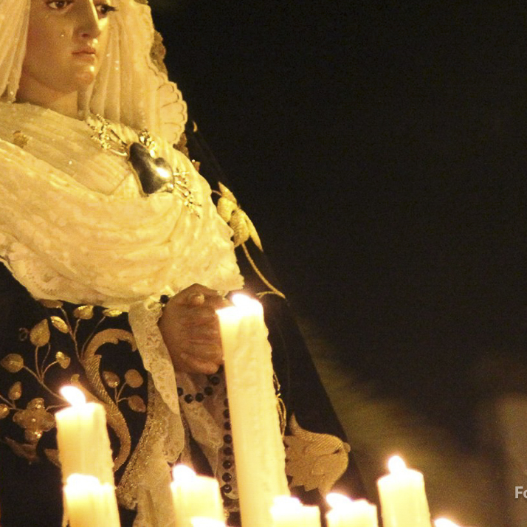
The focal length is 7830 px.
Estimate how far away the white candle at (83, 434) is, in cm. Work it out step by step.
Opposite edges: (75, 386), (84, 474)
Real size ≈ 7.6 cm
Size in the image = sqrt((84 - 75)^2 + (474 - 386)^2) = 88 px
Depth = focal length * real size / size in the image = 7830 * 7.6 / 88 = 676.2 cm
